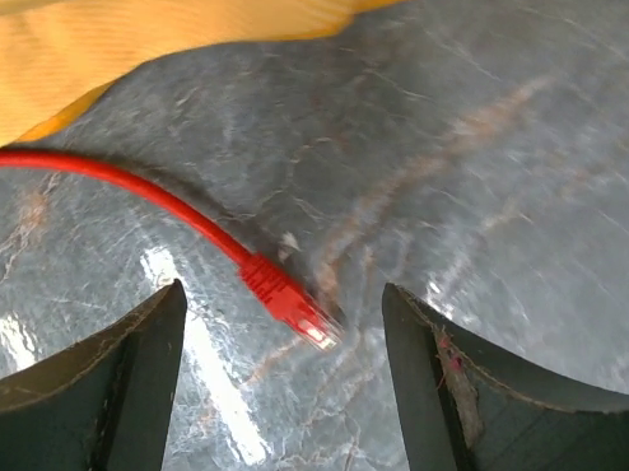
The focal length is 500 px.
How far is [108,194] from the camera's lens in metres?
0.178

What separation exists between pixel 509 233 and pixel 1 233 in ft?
0.610

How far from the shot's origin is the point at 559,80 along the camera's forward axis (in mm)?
162

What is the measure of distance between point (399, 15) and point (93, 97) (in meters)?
0.104

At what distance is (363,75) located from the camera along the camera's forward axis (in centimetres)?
16.5

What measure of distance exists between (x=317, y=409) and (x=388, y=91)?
119 mm

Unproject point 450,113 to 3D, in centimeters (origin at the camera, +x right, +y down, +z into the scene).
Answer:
(4.5, -4.0, 16.6)

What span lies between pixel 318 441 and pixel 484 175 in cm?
11.6

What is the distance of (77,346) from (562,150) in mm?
155

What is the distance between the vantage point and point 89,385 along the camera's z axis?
78 mm

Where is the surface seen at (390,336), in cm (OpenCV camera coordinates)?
(2.1, 2.8, 14.1)

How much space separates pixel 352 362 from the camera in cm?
18.5

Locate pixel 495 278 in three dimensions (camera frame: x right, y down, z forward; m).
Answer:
(0.063, 0.015, 0.176)

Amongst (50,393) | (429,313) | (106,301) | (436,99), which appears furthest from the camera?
(106,301)

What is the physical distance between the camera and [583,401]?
0.225 ft

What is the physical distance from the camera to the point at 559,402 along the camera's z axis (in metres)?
0.068

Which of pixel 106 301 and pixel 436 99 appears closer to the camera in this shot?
pixel 436 99

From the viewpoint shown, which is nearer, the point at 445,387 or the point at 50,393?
the point at 50,393

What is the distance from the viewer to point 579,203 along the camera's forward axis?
16.9 cm

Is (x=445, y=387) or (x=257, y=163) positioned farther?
(x=257, y=163)

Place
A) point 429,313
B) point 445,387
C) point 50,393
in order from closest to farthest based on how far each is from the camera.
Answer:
point 50,393 → point 445,387 → point 429,313

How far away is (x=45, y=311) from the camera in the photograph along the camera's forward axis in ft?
0.617

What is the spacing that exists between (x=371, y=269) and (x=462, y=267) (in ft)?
0.104
